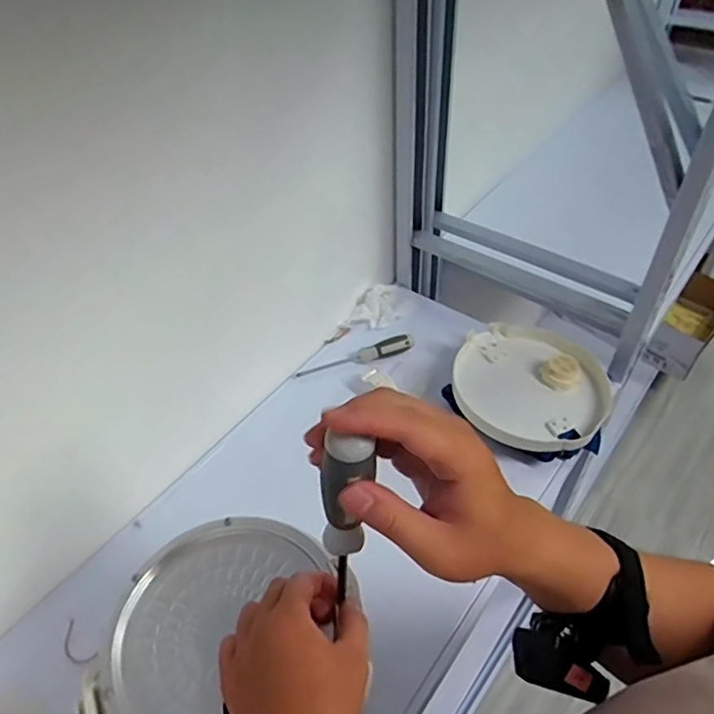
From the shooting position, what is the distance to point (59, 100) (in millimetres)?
738

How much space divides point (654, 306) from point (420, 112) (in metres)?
0.440

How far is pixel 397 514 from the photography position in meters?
0.307

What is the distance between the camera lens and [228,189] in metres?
0.850

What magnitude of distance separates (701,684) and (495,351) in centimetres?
59.8

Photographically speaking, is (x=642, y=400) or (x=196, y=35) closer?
(x=196, y=35)

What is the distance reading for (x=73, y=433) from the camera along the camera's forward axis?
728 mm

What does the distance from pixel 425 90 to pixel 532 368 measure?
17.01 inches

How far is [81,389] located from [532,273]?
2.222 ft

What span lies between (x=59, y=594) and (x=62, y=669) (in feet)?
0.280

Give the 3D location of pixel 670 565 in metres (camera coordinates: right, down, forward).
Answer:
(0.222, 0.147, 0.407)

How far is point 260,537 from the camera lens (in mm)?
505

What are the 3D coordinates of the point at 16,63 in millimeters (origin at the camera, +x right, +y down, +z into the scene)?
(-418, -361, 706)

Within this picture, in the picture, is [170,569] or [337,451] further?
[170,569]

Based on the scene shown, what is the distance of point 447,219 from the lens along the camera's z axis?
3.315 feet

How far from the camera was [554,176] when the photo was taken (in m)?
0.920

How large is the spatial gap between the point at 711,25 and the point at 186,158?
6.049ft

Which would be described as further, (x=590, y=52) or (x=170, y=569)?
(x=590, y=52)

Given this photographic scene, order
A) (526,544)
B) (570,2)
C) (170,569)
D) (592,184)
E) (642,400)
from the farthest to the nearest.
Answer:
(642,400), (592,184), (570,2), (170,569), (526,544)

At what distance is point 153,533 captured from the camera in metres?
0.729

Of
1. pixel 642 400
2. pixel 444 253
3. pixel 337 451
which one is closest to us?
pixel 337 451

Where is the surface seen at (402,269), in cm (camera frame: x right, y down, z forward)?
(8.1, -15.7, 102.7)

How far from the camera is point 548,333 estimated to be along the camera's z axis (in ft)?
2.917
